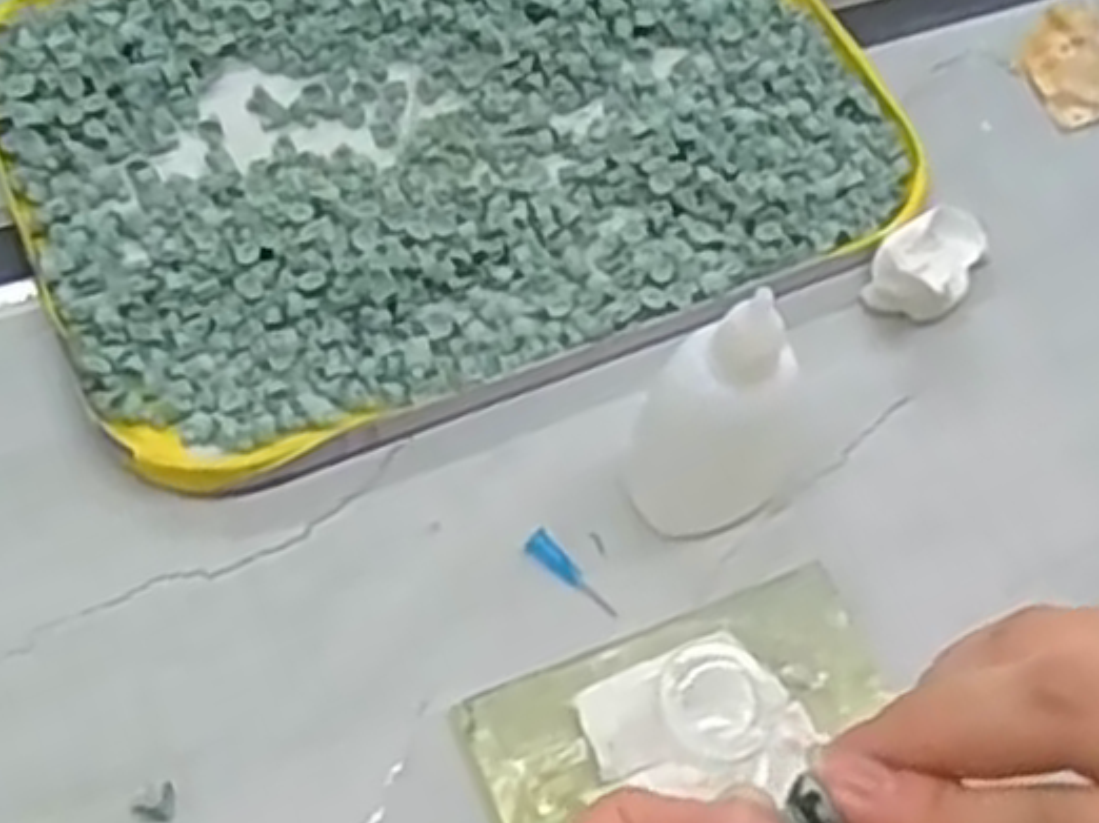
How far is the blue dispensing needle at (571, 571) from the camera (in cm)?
39.8
